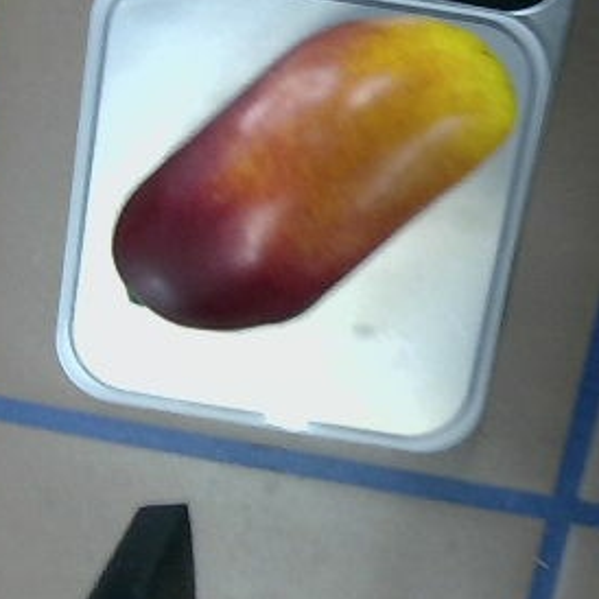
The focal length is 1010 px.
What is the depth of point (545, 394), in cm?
36.7
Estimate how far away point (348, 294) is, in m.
0.341
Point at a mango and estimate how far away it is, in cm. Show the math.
Pixel: (379, 110)
Opposite edges: (146, 306), (471, 33)
Size in the image = √((471 - 146)² + (306 - 33)²) = 424 px
Real size ≈ 12.5 cm
Depth = focal length · real size / size in the image = 1010 · 12.5 / 424 = 29.8 cm
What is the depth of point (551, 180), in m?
0.353
